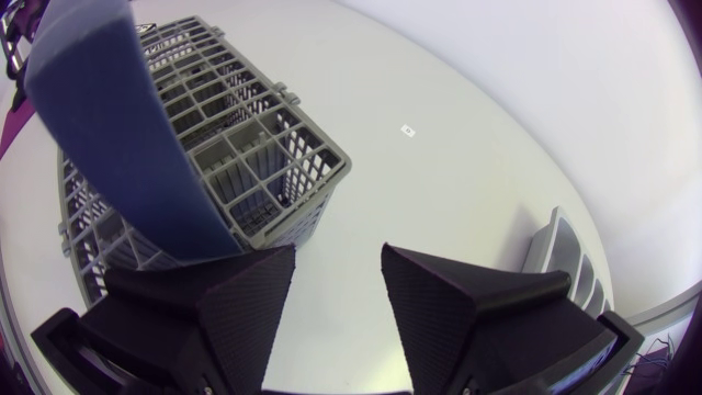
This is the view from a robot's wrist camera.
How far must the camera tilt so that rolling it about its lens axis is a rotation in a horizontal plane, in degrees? 30
